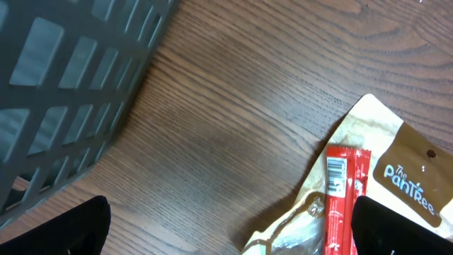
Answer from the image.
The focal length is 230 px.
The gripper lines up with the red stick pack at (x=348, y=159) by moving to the right.
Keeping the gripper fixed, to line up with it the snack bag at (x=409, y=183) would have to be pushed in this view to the left.
